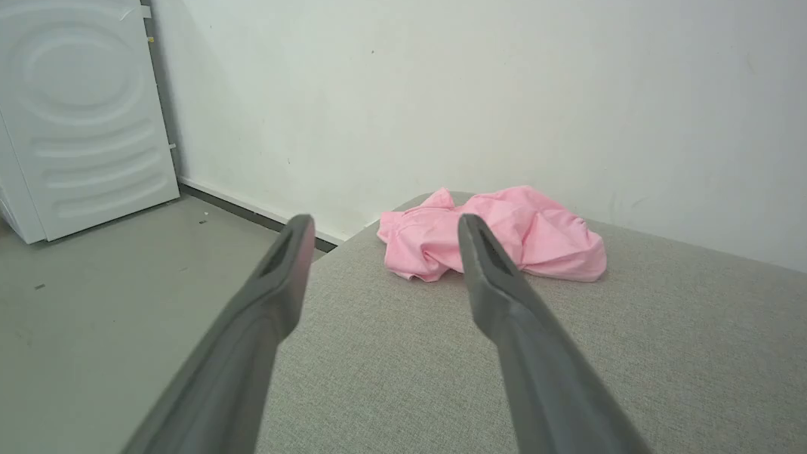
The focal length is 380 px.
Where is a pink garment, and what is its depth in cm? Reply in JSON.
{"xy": [554, 247], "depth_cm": 37.2}
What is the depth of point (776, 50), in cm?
47.2
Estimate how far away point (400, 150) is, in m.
0.872
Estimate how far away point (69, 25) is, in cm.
102.7
